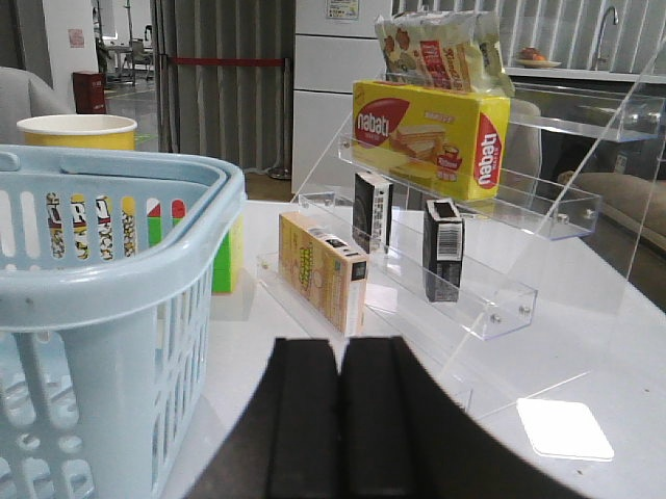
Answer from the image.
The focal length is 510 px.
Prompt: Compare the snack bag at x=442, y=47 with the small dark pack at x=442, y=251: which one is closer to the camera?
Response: small dark pack

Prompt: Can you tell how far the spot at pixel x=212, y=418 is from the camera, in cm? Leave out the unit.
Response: 39.2

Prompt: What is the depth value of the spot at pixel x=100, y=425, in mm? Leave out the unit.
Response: 237

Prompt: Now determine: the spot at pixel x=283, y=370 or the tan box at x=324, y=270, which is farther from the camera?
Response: tan box at x=324, y=270

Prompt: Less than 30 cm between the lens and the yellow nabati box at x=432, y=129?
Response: No

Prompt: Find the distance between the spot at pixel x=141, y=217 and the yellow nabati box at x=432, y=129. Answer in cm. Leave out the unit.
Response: 27.0

